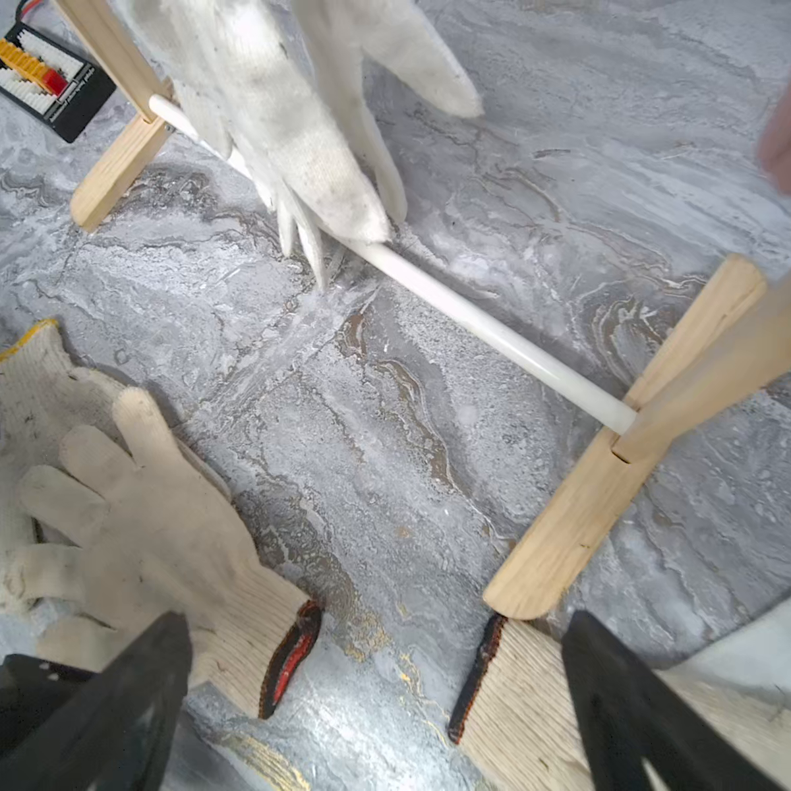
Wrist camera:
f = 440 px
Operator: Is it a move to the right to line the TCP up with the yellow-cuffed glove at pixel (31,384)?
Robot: no
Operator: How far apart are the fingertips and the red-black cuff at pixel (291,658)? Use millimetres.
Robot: 185 millimetres
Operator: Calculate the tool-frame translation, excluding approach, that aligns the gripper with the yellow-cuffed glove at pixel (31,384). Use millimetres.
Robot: 262 millimetres to the left; 59 millimetres down
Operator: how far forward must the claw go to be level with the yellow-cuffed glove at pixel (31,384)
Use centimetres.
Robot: 23.3 centimetres
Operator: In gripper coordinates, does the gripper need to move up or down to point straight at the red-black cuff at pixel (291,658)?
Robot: down
